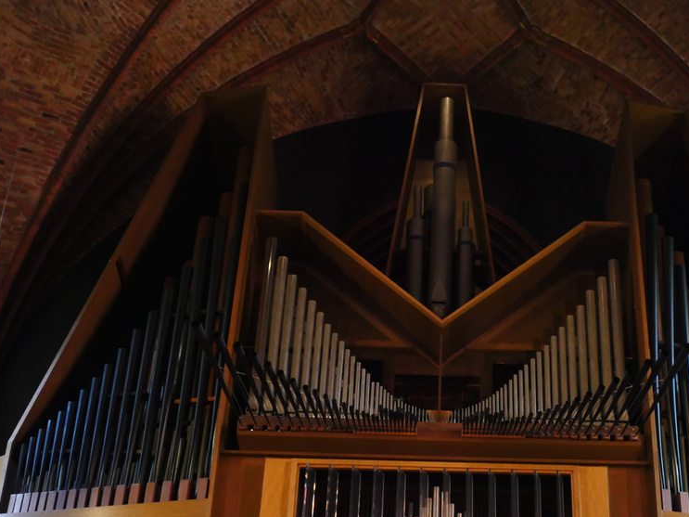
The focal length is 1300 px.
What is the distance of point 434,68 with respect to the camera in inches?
664

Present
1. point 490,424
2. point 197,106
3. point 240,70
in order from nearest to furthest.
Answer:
point 490,424 → point 197,106 → point 240,70

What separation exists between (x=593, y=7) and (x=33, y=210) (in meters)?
7.00

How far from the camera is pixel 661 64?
15597mm

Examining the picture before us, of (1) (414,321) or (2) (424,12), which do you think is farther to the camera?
(2) (424,12)

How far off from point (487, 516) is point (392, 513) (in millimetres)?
829

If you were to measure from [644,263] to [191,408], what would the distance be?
4.40m

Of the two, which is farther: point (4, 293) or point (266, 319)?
point (4, 293)

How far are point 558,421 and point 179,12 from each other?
720cm

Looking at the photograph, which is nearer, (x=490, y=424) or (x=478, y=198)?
(x=490, y=424)

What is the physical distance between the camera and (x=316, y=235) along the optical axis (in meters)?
12.6

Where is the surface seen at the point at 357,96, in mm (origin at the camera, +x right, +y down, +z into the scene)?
(175, -2108, 17013)

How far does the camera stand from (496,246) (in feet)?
52.7

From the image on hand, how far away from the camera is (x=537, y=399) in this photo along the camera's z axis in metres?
11.1

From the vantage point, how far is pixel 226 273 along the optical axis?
40.0ft

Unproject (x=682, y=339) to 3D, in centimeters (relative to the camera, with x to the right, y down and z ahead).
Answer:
(308, 73, 1158)

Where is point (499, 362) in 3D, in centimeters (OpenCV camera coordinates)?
(153, 103, 1276)

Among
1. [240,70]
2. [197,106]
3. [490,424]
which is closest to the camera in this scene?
[490,424]

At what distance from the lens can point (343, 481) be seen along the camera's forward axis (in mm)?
10746

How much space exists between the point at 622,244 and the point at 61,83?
6.66m

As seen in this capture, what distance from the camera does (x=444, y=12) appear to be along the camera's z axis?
16.3m

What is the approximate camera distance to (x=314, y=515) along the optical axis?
1056cm

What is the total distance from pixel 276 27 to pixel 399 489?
24.2 ft
